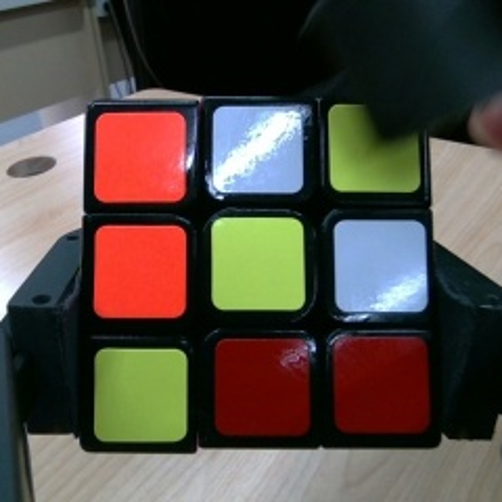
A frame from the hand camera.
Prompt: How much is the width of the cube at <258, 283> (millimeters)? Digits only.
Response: 15

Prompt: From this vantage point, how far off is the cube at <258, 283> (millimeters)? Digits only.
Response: 76

